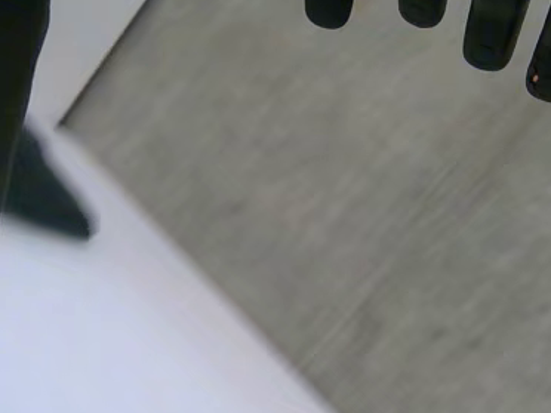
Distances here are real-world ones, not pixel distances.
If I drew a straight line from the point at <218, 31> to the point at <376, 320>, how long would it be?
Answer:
Looks like 47.6 centimetres.
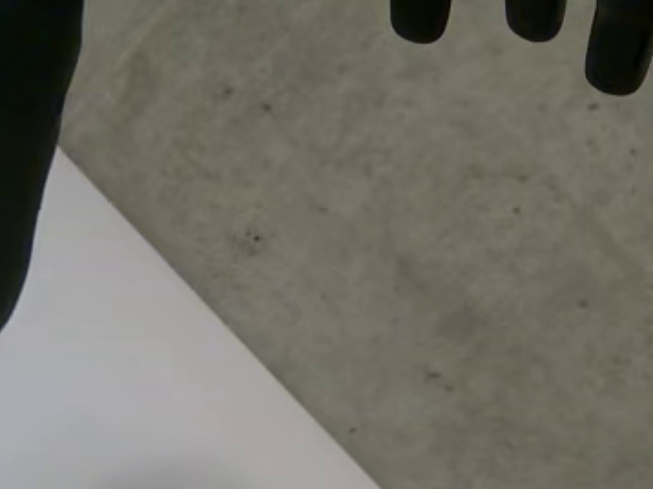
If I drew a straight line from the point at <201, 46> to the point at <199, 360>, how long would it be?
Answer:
Looks like 29.0 centimetres.
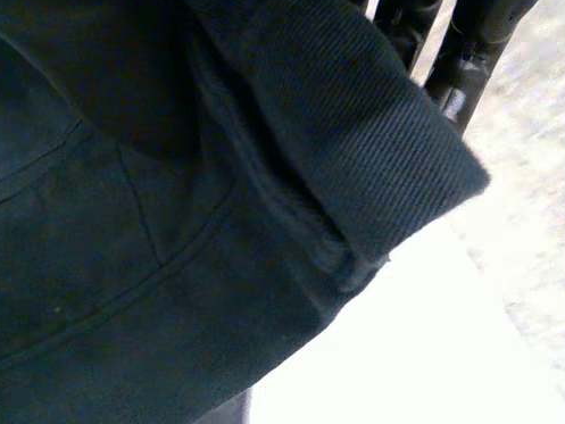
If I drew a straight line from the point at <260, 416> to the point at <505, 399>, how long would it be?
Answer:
Looks like 36.1 centimetres.
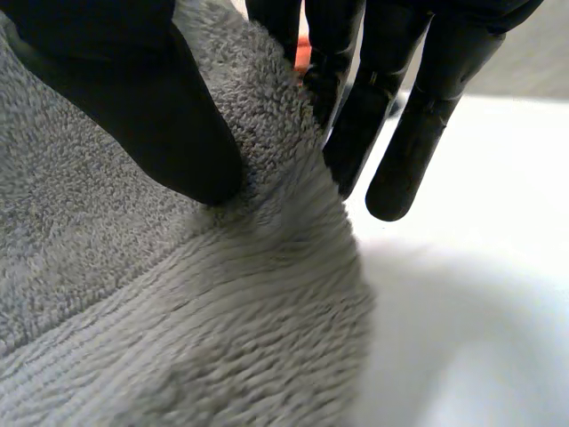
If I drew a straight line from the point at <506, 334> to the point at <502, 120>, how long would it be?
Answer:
Looks like 37.1 centimetres.
